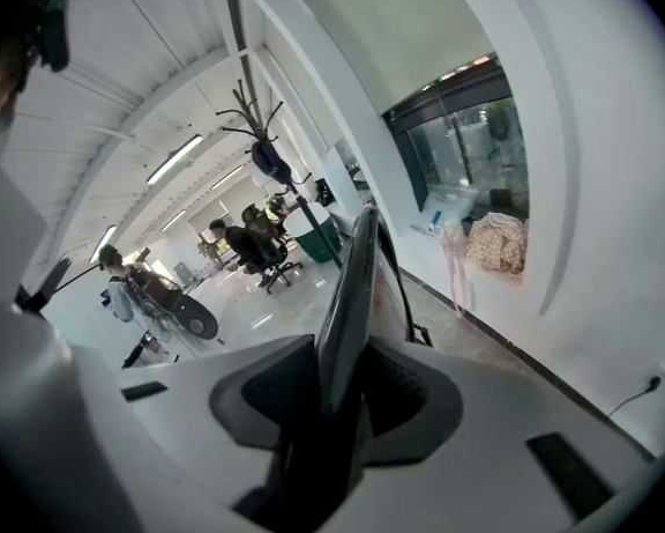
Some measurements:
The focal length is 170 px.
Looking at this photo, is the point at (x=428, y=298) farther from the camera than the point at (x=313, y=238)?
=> no
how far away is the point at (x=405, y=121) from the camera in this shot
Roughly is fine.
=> 728 millimeters
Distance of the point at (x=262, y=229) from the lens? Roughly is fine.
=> 2161 millimeters
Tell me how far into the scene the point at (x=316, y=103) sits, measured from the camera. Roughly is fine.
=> 1088 millimeters
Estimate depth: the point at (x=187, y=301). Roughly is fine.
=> 1272 millimeters
